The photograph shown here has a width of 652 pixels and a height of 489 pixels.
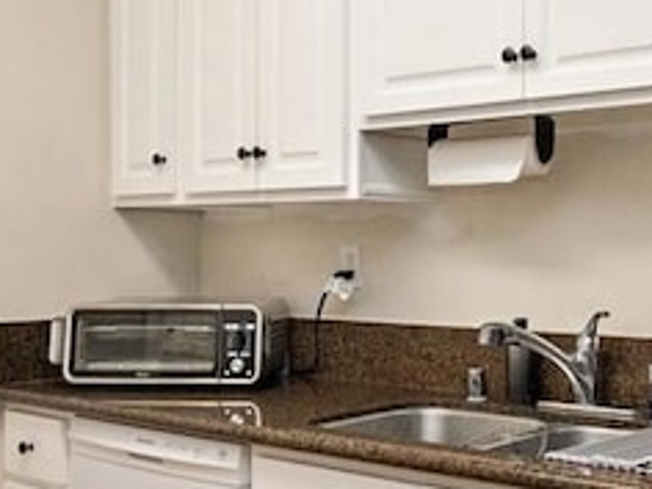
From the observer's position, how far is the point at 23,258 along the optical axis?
2.86 metres

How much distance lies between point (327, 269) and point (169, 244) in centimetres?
53

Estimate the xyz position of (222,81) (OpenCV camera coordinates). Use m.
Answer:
(-0.24, -0.39, 2.67)

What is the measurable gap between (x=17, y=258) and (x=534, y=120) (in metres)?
1.40

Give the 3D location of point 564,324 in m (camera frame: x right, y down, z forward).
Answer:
(0.53, 0.18, 2.36)

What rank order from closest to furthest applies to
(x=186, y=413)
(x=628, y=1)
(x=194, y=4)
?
(x=628, y=1)
(x=186, y=413)
(x=194, y=4)

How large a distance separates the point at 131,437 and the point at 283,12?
1.01 m

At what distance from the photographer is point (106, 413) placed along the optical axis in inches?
94.6

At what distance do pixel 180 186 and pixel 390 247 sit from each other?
1.80 ft

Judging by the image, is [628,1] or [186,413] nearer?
[628,1]

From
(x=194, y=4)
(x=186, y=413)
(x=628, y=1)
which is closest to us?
(x=628, y=1)

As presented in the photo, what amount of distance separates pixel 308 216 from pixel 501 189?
0.65 metres

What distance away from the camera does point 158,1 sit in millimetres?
2863

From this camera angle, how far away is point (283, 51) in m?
2.52

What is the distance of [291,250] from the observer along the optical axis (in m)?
3.00

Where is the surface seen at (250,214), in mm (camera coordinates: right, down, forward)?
(-205, -82, 3077)

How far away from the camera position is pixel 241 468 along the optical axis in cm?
214

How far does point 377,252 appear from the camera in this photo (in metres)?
2.77

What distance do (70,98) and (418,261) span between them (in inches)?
40.4

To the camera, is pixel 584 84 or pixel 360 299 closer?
pixel 584 84

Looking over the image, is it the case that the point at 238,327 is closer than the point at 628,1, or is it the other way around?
the point at 628,1

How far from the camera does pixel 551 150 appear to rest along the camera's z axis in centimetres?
222

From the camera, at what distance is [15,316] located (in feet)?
9.34
